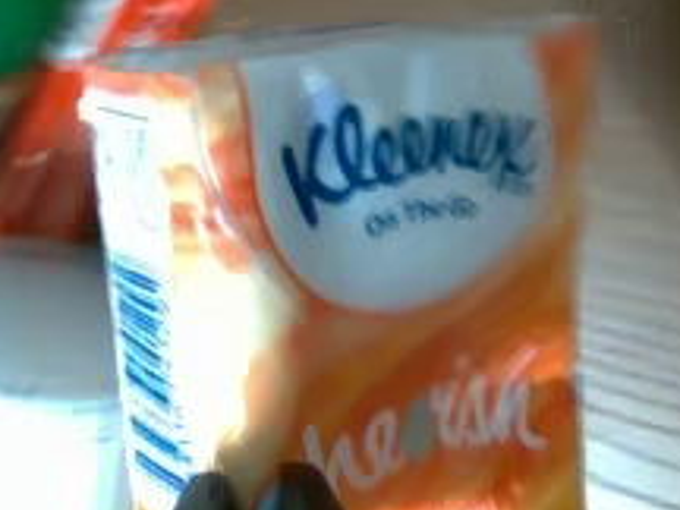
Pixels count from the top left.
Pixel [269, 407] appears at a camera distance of 4 in.
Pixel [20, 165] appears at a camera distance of 10 in.
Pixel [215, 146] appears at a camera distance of 3 in.
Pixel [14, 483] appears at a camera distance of 8 in.
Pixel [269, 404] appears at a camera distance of 4 in.
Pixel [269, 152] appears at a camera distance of 4 in.
